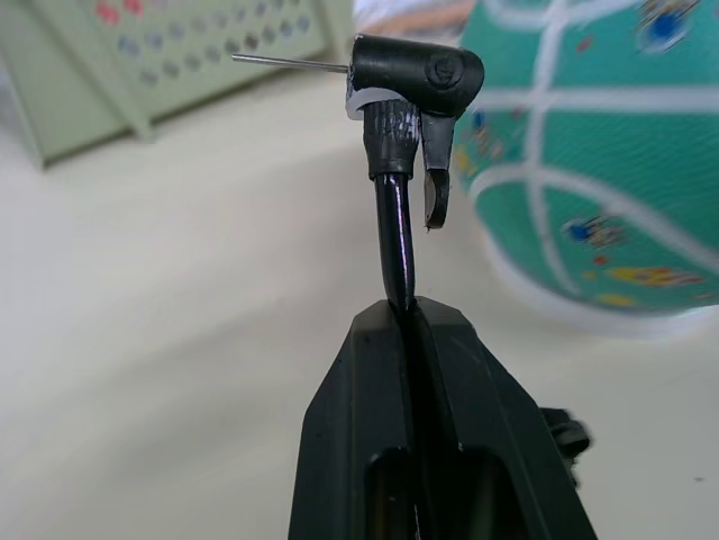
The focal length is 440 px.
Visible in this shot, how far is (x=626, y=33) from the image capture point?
108 mm

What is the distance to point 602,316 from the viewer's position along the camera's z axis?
19.0 cm

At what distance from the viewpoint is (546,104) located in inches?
4.78

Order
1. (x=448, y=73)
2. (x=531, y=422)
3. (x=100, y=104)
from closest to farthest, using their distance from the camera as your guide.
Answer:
1. (x=531, y=422)
2. (x=448, y=73)
3. (x=100, y=104)

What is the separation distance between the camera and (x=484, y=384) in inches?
2.60

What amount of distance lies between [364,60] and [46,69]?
11.46 inches

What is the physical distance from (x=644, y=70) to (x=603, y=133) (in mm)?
16

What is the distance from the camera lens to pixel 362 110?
0.095 metres

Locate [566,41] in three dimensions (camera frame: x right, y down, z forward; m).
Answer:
(0.056, -0.061, 0.117)

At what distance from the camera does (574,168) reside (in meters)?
0.124

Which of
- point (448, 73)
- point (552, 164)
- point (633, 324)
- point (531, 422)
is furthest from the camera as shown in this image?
point (633, 324)

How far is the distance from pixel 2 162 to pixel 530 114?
0.388 metres

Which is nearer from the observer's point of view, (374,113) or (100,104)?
(374,113)

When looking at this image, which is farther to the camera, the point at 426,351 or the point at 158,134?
the point at 158,134

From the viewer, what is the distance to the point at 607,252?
13.5cm

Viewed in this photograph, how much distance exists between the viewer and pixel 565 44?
117 millimetres

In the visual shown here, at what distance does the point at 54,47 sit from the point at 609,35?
1.043 feet

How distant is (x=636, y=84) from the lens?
10.8 centimetres

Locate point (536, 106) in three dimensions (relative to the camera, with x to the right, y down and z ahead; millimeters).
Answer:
(50, -46, 124)

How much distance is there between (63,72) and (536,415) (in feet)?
1.140

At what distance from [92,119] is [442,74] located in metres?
0.310

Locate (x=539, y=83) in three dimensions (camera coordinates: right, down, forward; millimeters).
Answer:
(50, -52, 121)

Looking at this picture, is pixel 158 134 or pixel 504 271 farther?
pixel 158 134
